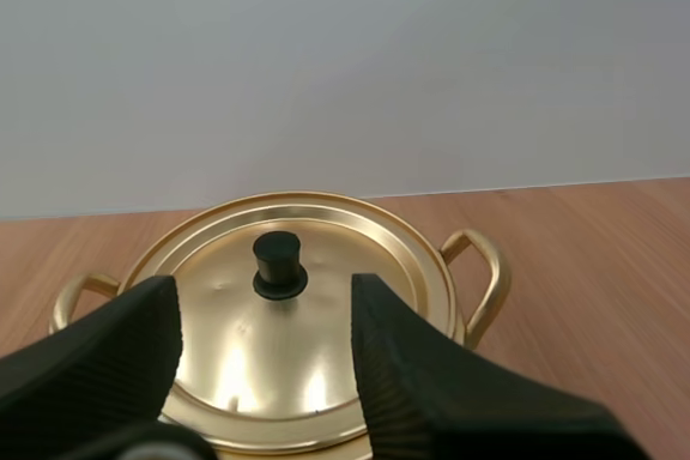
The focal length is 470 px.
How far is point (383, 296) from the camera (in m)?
0.100
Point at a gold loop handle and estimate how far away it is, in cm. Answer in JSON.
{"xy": [465, 237], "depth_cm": 23.7}
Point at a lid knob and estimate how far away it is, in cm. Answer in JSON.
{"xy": [280, 276], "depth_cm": 21.4}
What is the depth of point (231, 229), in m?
0.278
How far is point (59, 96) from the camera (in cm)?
38.5
